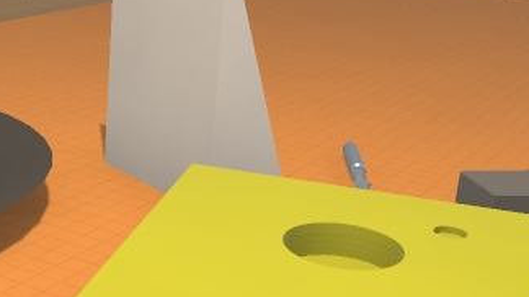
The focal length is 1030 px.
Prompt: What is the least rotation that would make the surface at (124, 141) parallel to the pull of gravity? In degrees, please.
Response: 0

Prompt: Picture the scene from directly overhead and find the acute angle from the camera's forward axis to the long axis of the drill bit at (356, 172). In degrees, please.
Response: 3

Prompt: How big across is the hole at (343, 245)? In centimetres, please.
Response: 5

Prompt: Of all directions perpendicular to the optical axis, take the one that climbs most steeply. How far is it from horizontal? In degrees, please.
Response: 73

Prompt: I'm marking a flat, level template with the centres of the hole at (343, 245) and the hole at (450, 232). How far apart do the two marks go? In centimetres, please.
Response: 6

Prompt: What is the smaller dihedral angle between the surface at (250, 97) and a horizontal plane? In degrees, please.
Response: 90

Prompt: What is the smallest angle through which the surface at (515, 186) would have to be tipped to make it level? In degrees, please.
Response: 2

